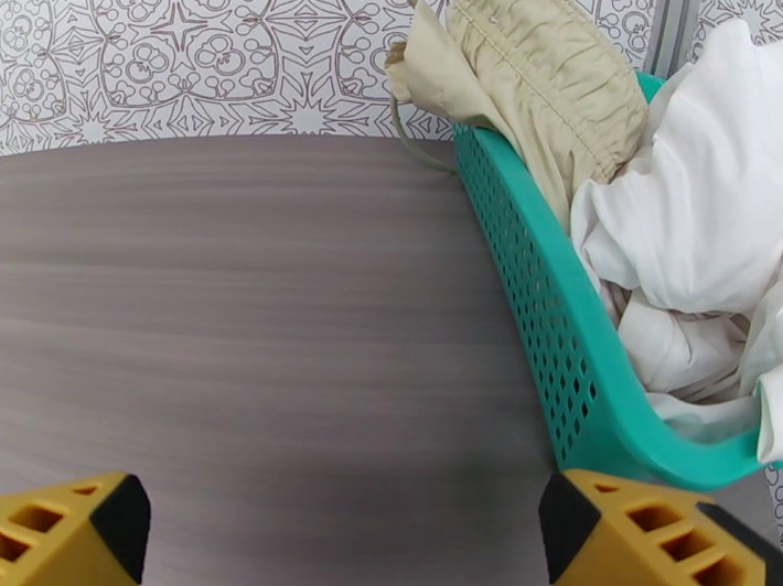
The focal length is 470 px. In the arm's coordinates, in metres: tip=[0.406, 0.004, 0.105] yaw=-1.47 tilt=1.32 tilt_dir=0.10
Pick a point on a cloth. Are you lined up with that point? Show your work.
Cloth: at (523, 67)
Going straight down, the gripper lands at: (363, 582)
Offset right in the picture ~ 0.074 m
Offset up in the picture ~ 0.164 m
Picture right, in the arm's axes = (cos(yaw), sin(yaw)) = (cos(-1.47), sin(-1.47)) = (0.101, -0.995)
Picture up, in the arm's axes = (-sin(yaw), cos(yaw)) = (0.995, 0.101)
Move = offset right * picture right + offset up * picture up = 0.074 * (0.101, -0.995) + 0.164 * (0.995, 0.101) = (0.171, -0.057) m
Goal = tip + move = (0.406, 0.004) + (0.171, -0.057) = (0.577, -0.053) m
Length of the move = sqrt(0.171**2 + (-0.057)**2) = 0.180 m
Lined up (within 0.02 m)? 0.180 >= 0.02, so no
